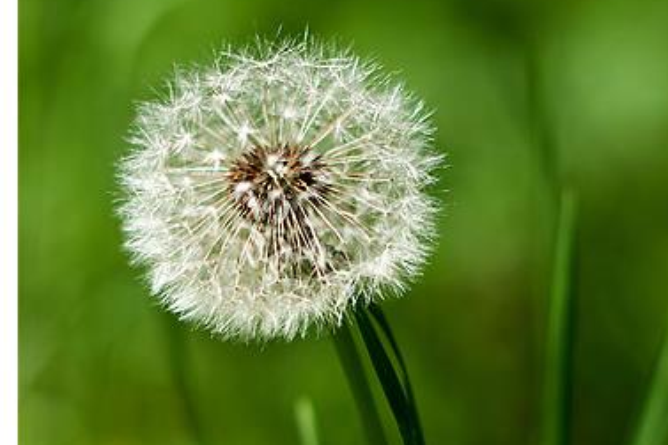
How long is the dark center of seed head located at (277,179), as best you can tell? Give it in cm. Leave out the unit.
1.3
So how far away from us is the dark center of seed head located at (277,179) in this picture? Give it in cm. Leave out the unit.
27.9
